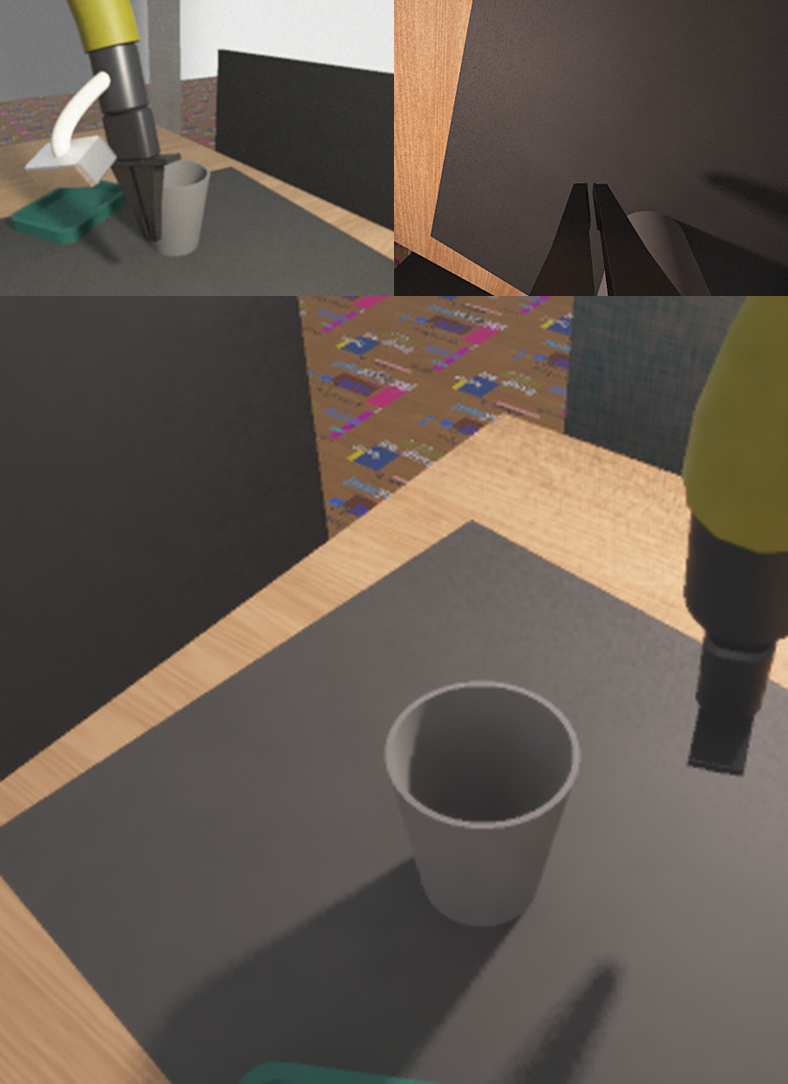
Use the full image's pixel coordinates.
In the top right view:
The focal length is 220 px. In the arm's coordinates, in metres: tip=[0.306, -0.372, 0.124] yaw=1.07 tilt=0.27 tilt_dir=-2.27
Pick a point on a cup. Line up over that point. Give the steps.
Cup: at (668, 257)
Where the gripper would land: (606, 133)
Offset right in the image: about 0.054 m
Offset up in the image: about -0.065 m
Image right, in the arm's axes = (cos(yaw), sin(yaw)) = (cos(1.07), sin(1.07)) = (0.480, 0.877)
Image up, in the arm's axes = (-sin(yaw), cos(yaw)) = (-0.877, 0.480)
Move = offset right * image right + offset up * image up = 0.054 * (0.480, 0.877) + (-0.065) * (-0.877, 0.480) = (0.083, 0.016) m
New position = tip + move = (0.306, -0.372) + (0.083, 0.016) = (0.389, -0.356) m
Distance to move = sqrt(0.083^2 + 0.016^2) = 0.085 m
Lined up before the move (within 0.02 m)? 0.085 >= 0.02, so no
